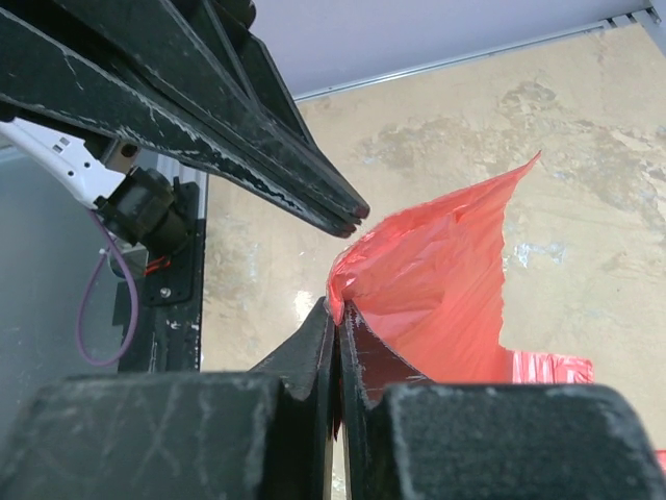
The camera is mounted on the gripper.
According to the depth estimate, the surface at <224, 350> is 51.6 centimeters from the camera.
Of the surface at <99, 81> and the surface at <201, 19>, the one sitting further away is the surface at <201, 19>.
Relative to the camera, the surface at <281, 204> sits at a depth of 11.0 centimeters.
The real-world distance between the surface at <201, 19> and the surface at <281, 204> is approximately 6.3 centimeters.
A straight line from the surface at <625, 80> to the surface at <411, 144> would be 31.8 centimeters long.
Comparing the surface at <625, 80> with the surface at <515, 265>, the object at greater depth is the surface at <625, 80>.
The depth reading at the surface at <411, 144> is 60.3 centimeters.
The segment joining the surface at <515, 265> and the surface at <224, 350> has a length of 37.4 centimeters.
